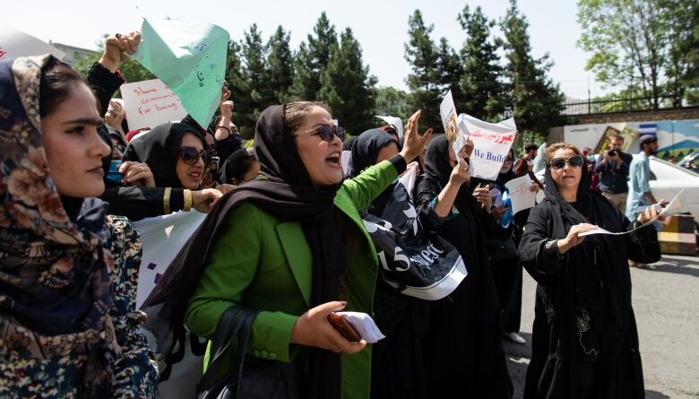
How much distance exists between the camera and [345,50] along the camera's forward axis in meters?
39.6

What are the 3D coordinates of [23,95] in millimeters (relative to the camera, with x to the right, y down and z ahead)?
(-734, -234, 1144)

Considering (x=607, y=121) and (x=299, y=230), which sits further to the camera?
(x=607, y=121)

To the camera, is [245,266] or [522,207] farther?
[522,207]

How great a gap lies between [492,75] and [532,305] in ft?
104

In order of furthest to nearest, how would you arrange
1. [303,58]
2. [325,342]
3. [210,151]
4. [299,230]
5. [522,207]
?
[303,58], [522,207], [210,151], [299,230], [325,342]

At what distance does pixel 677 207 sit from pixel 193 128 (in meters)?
2.64

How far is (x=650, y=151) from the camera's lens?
8977 millimetres

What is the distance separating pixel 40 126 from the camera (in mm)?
1166

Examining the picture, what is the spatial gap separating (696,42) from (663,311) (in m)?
34.9

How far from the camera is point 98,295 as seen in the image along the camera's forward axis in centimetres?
130

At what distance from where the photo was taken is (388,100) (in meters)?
76.6

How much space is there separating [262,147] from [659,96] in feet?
126

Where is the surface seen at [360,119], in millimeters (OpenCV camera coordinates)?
(854, -6078, 38688)

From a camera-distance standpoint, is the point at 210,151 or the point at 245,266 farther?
the point at 210,151

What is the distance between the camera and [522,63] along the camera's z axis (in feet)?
111

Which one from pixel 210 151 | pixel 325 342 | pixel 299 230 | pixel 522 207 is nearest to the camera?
pixel 325 342

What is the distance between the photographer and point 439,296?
2607 mm

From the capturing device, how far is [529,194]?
476 cm

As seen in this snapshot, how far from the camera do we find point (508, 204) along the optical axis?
4578 millimetres

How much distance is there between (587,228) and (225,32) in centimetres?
233

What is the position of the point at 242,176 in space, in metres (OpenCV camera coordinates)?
(-0.69, -0.15, 3.29)

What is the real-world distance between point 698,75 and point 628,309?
3601 cm
